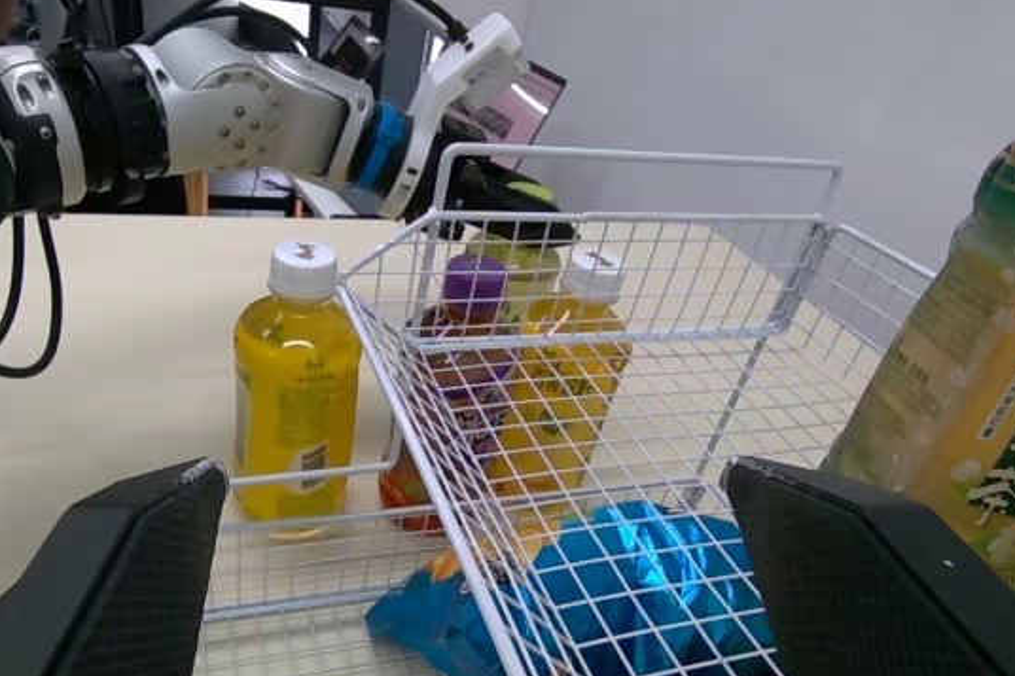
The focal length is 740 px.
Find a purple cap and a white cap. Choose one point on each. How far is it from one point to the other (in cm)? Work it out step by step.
Purple cap: at (478, 277), depth: about 29.7 cm
White cap: at (303, 266), depth: about 30.7 cm
Gap across the image: about 7.2 cm
Depth gap = 30.7 - 29.7 = 1.0 cm
Distance = sqrt(gap across the image^2 + depth gap^2) = sqrt(7.2^2 + 1.0^2) = 7.3 cm
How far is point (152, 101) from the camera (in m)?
0.312
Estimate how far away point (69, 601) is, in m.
0.062
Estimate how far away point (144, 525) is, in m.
0.073
